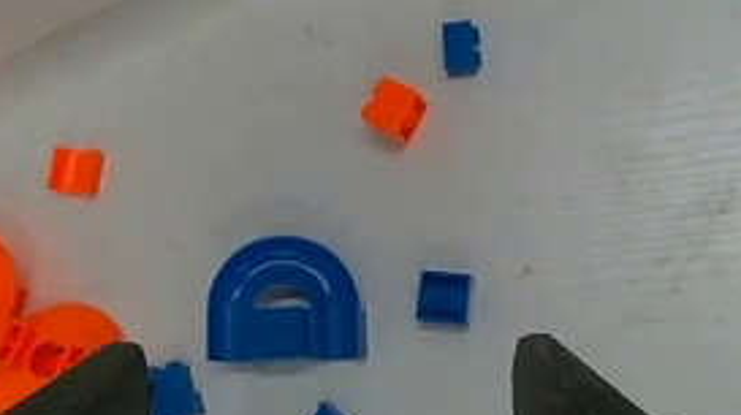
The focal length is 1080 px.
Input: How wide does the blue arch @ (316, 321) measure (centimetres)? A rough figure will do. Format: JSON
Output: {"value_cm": 5}
